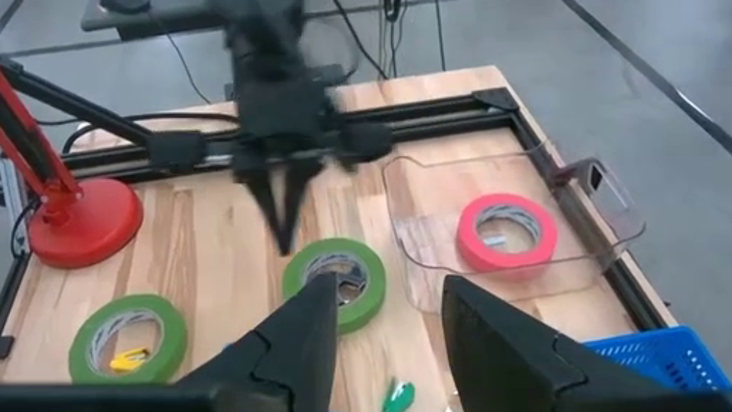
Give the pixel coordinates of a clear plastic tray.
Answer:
[603, 246]

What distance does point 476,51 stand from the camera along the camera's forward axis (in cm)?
261.4

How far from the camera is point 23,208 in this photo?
1.994ft

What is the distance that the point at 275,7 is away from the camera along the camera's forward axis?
291 mm

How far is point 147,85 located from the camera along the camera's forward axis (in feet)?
8.099

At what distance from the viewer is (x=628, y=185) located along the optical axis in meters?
1.848

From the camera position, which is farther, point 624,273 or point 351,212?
point 351,212

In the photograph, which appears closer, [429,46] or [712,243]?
[712,243]

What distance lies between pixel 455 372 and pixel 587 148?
214.8 cm

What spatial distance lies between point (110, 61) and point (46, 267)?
99.07 inches

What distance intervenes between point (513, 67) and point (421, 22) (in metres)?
0.704

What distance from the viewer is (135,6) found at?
941mm

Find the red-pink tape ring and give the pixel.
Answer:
(508, 233)

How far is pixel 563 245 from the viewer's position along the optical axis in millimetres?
591

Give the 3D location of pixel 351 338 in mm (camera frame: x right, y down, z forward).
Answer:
(-16, 149, 515)

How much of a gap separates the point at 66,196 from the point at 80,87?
234.1 centimetres

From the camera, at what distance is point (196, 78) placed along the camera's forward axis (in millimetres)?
2492

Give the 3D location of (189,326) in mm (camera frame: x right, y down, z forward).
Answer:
(-207, 141, 531)

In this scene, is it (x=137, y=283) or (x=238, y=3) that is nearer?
(x=238, y=3)
